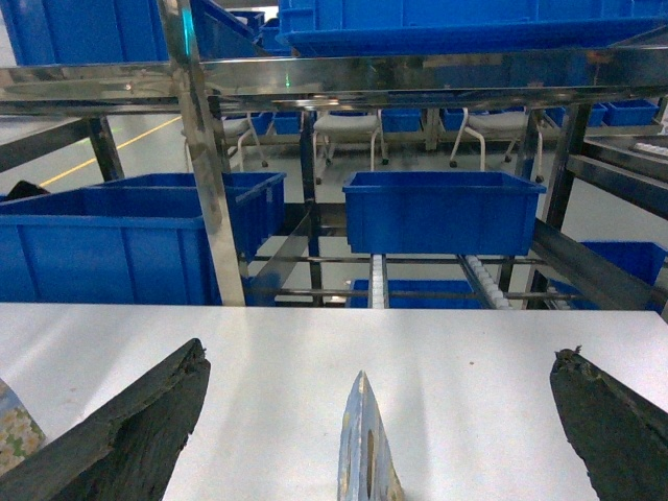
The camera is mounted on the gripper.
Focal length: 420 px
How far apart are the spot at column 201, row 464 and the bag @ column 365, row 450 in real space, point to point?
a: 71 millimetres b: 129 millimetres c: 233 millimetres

c

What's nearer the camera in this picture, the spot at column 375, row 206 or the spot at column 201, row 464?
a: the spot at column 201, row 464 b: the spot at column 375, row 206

a

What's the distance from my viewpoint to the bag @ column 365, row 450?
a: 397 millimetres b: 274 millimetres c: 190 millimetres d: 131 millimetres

b

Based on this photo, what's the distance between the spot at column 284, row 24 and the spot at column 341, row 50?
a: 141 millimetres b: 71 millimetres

b

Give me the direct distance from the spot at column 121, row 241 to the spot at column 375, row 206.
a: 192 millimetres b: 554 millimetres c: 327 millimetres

b

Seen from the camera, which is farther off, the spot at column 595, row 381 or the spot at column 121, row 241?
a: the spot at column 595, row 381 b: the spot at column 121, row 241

b

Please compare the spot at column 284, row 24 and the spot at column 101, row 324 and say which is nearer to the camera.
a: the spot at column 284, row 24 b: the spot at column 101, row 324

a

